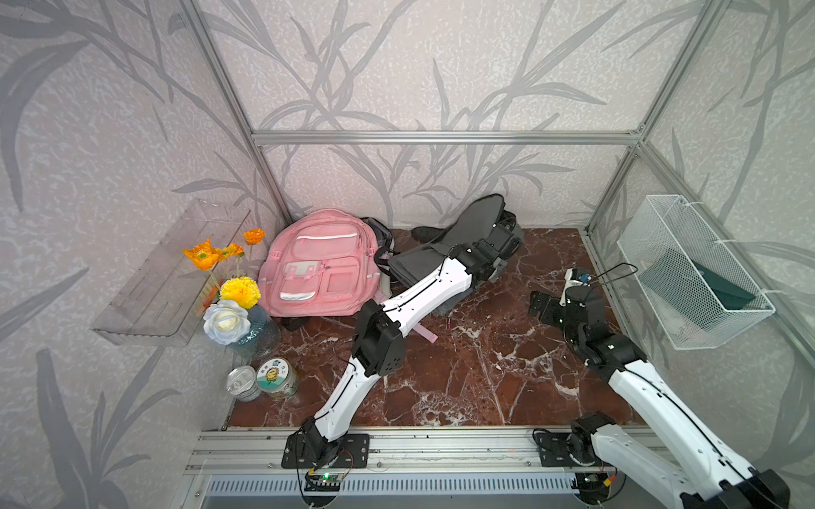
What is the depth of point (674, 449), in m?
0.45
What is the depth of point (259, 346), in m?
0.92
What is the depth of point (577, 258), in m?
1.15
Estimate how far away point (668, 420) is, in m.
0.45
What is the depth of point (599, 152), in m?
1.03
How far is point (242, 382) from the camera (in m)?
0.81
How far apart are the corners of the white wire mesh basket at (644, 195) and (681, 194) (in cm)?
9.4
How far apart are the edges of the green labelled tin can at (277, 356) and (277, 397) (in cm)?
9.9
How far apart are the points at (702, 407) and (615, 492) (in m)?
0.31
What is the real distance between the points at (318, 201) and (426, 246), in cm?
45.3
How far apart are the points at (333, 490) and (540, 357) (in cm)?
62.3
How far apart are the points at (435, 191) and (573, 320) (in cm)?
70.0
